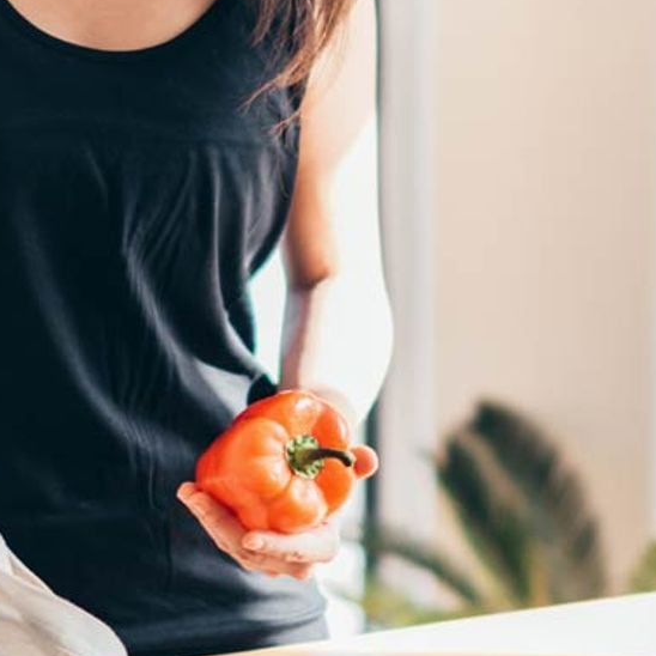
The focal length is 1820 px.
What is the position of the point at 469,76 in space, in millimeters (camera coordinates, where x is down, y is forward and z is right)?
(-439, 3159, 247)

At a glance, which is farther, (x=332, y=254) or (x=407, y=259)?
(x=407, y=259)

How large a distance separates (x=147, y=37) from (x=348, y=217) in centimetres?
31

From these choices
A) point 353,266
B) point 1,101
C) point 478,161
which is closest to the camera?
point 1,101

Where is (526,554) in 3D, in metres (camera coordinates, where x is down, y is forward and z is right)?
(0.40, 3.19, 0.35)

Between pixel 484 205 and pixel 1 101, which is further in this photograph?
pixel 484 205

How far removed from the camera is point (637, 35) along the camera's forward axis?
10.0 feet

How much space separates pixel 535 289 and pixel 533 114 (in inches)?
12.3

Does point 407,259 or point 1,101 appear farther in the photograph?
point 407,259

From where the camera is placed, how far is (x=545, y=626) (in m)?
1.51

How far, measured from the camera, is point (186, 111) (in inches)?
59.5

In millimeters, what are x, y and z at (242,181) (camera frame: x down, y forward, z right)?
(-126, 1557, -73)

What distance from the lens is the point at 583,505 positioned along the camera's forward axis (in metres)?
3.24

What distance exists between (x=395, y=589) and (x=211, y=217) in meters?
1.92

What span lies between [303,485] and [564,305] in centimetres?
184

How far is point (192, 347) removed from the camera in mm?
1614

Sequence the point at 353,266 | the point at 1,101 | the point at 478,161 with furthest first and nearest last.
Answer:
1. the point at 478,161
2. the point at 353,266
3. the point at 1,101

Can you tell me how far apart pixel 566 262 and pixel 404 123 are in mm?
393

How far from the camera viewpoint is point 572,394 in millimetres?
3263

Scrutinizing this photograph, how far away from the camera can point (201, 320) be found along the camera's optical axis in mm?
1602

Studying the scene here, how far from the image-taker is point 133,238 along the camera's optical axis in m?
1.52

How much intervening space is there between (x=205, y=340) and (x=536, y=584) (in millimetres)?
1691

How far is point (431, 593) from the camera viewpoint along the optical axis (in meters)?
3.50
